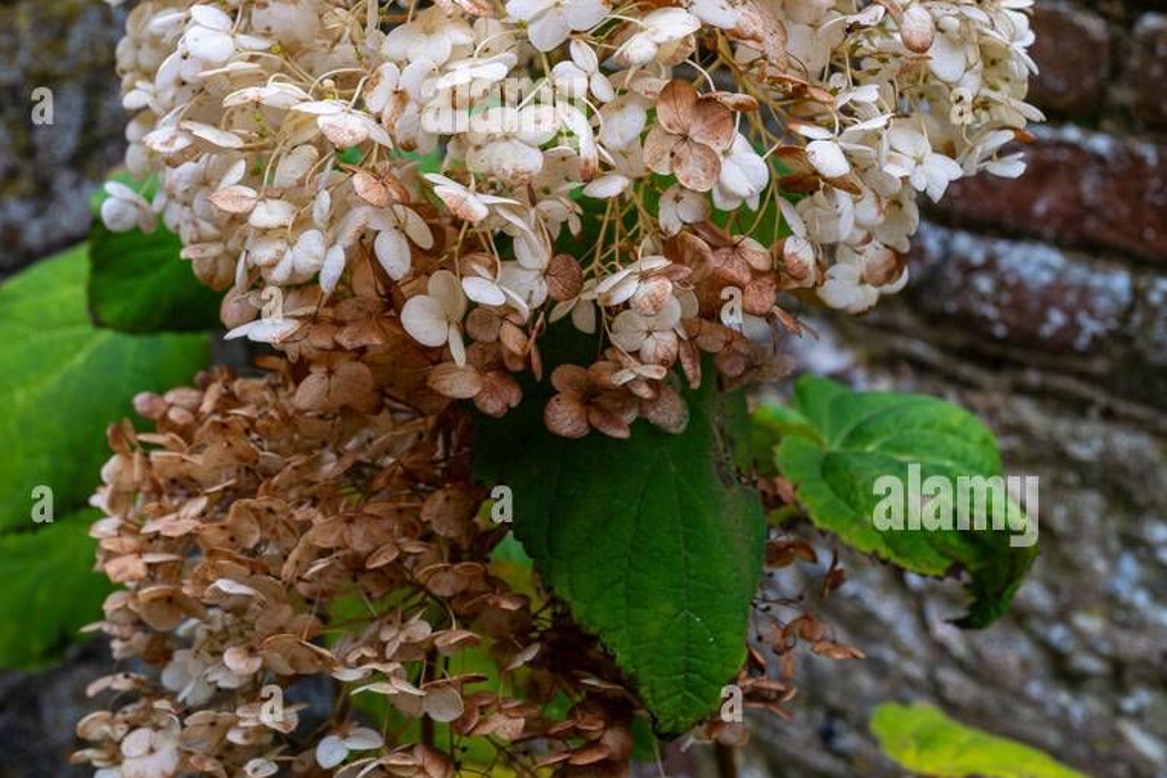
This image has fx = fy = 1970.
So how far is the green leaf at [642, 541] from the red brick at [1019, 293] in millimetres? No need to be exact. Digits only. 495
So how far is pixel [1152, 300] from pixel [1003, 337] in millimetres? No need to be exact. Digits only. 81
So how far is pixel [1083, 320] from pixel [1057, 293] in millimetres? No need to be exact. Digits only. 18
